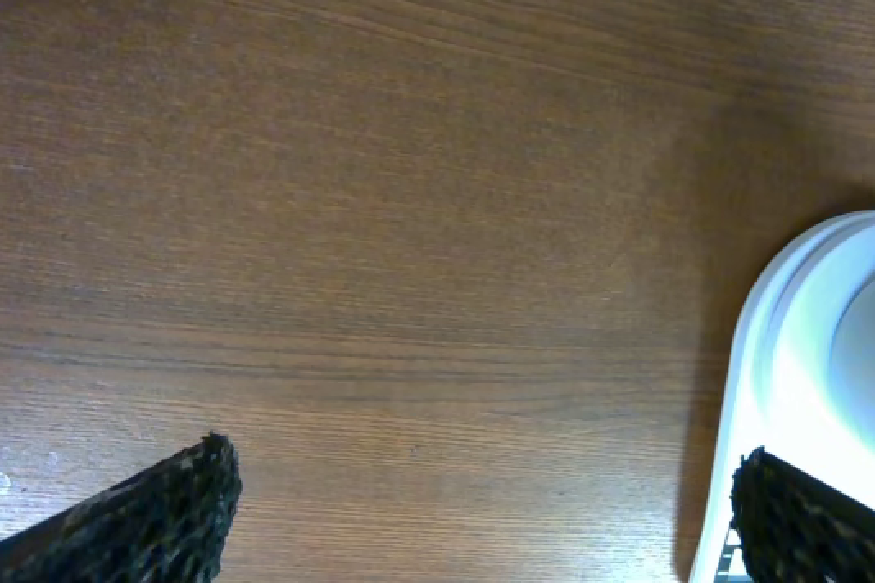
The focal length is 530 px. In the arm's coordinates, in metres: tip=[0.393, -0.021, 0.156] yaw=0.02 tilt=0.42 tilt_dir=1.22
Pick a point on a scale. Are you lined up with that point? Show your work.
Scale: pixel (780, 416)
Where the gripper would land: (440, 336)
Gap right in the image: about 0.160 m
Gap up in the image: about -0.037 m
Image right, in the arm's axes = (cos(yaw), sin(yaw)) = (cos(0.02), sin(0.02)) = (1.000, 0.020)
Image up, in the arm's axes = (-sin(yaw), cos(yaw)) = (-0.020, 1.000)
Move = gap right * image right + gap up * image up = 0.160 * (1.000, 0.020) + (-0.037) * (-0.020, 1.000) = (0.161, -0.034) m
Target = tip + move = (0.393, -0.021) + (0.161, -0.034) = (0.554, -0.055) m
Distance to move = sqrt(0.161^2 + (-0.034)^2) = 0.165 m
Lined up (within 0.02 m)? 0.165 >= 0.02, so no
